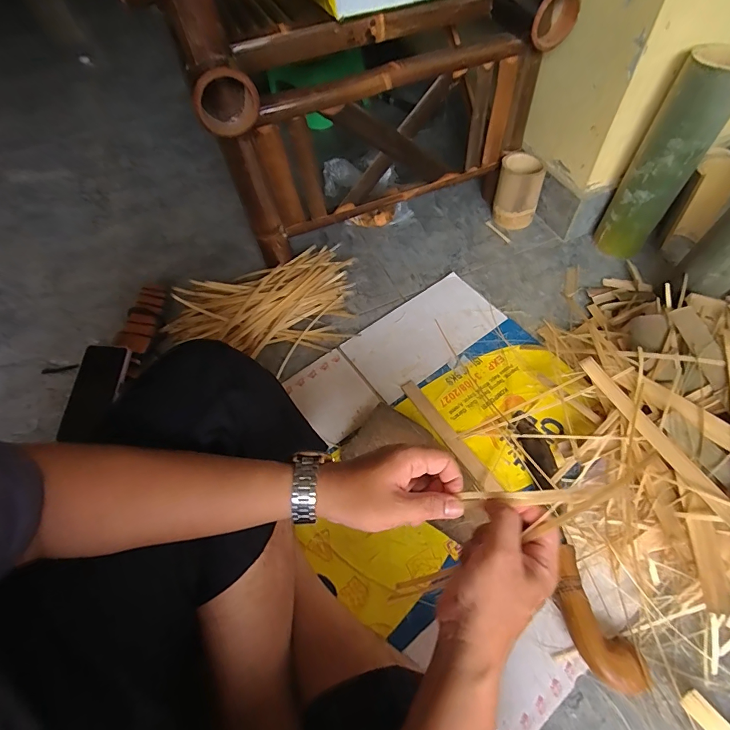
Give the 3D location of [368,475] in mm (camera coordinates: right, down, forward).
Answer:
(4, 94, 350)

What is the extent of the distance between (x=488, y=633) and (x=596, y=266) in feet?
2.406

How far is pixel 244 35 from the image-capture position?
563mm

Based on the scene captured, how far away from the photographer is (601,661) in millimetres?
432

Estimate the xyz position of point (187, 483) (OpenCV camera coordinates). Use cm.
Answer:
(-15.0, 10.0, 35.0)

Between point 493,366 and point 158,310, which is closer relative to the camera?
point 493,366

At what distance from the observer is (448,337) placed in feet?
2.301

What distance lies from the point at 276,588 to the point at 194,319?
1.608 ft

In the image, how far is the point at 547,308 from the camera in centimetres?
72.1

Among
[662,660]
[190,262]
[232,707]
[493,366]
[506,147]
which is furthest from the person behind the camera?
[190,262]

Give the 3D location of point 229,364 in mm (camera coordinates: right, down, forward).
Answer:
(-150, -2, 455)

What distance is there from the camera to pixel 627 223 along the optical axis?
71.9 cm

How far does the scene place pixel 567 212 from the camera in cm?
75.4

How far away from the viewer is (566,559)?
487mm

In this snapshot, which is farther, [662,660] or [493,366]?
[493,366]

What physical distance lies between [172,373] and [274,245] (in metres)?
0.384

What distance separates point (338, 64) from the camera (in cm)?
64.6

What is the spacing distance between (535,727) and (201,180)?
1.218 m

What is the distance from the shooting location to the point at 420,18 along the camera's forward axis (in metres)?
0.612

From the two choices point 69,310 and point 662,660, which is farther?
point 69,310

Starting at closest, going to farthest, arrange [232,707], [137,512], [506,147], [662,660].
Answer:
1. [137,512]
2. [232,707]
3. [662,660]
4. [506,147]

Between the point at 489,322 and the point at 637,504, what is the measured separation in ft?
1.139

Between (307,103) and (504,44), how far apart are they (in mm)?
328
